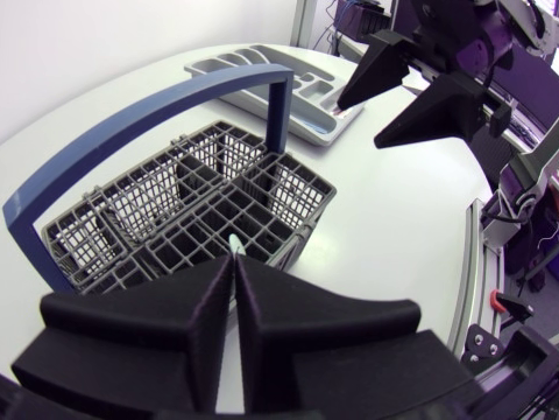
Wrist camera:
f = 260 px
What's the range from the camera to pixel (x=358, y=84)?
approximately 21.3 cm

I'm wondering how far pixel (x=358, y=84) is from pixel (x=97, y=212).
approximately 24.9 cm

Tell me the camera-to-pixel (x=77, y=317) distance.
approximately 3.3 cm

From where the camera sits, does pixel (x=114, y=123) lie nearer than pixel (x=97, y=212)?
yes

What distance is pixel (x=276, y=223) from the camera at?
approximately 20.2 cm

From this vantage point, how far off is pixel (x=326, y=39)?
approximately 126.4 cm

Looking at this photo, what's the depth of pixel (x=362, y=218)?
approximately 38.1 cm

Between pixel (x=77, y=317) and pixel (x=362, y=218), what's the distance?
approximately 38.3 cm

